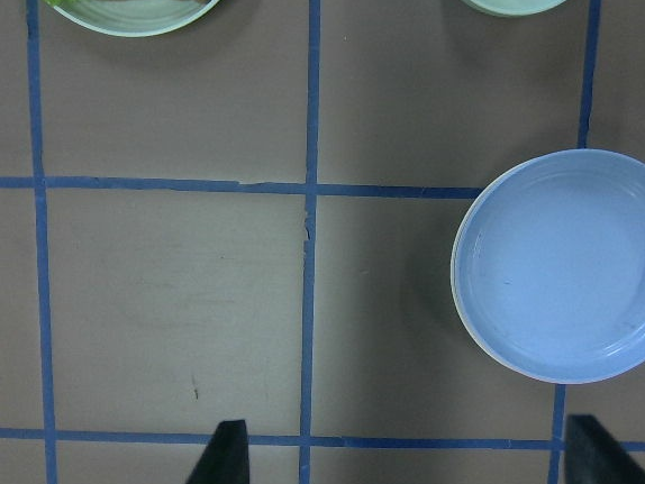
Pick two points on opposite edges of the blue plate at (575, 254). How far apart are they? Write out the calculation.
Real span ≈ 20.8 cm
Edge pixels: (575, 149), (575, 382)
Span in the image = 382 − 149 = 233 px
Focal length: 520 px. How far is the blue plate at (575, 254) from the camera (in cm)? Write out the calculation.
Distance = focal length × real span / span in the image = 520 × 20.8 / 233 = 46.4 cm
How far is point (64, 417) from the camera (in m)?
0.491
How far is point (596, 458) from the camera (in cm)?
12.7
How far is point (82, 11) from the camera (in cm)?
43.2
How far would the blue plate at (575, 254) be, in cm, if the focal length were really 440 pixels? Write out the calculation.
Distance = focal length × real span / span in the image = 440 × 20.8 / 233 = 39.3 cm
